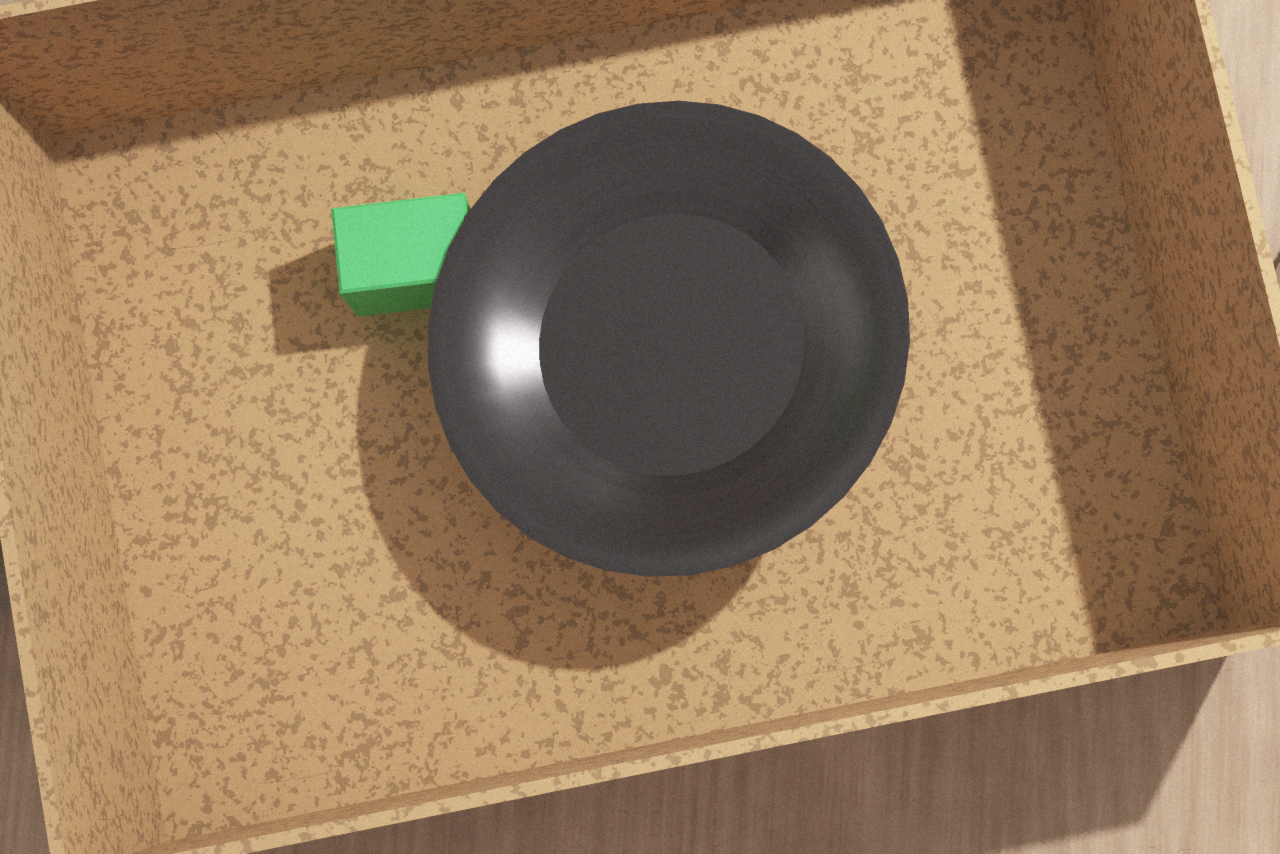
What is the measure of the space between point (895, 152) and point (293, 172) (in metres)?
0.21

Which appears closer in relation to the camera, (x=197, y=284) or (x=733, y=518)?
(x=733, y=518)

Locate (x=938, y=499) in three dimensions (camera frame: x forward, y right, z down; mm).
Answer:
(685, 104, 25)

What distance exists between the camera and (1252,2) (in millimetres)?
712

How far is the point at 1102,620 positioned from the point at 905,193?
6.51 inches

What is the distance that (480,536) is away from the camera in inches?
26.91

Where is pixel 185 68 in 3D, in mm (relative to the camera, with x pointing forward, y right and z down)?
(659, -153, -121)

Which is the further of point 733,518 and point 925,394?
point 925,394

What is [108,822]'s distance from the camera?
604 millimetres

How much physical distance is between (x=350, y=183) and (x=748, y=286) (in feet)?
0.51

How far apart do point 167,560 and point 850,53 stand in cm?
30.2

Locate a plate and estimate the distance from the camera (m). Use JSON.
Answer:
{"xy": [668, 338], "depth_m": 0.648}

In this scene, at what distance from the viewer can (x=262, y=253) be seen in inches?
27.42

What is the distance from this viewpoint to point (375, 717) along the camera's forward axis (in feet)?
2.22

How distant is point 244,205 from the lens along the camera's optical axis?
699 mm

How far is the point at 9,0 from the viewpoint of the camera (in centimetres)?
71.2

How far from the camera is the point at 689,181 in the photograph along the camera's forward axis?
65.1 cm
